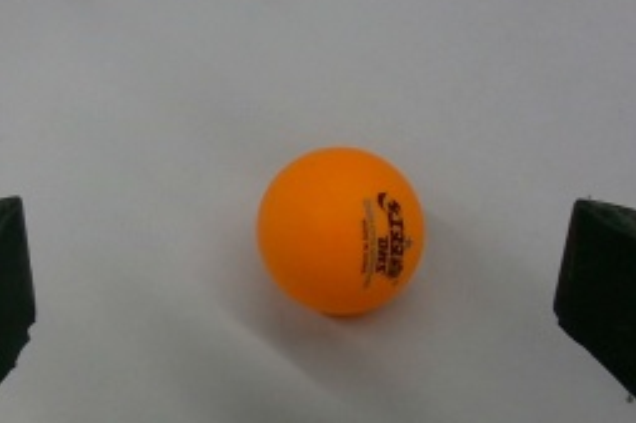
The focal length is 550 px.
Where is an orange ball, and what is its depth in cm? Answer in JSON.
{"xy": [339, 231], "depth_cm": 11.4}
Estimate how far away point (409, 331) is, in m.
0.138
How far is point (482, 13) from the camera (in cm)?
19.5
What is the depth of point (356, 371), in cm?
13.3
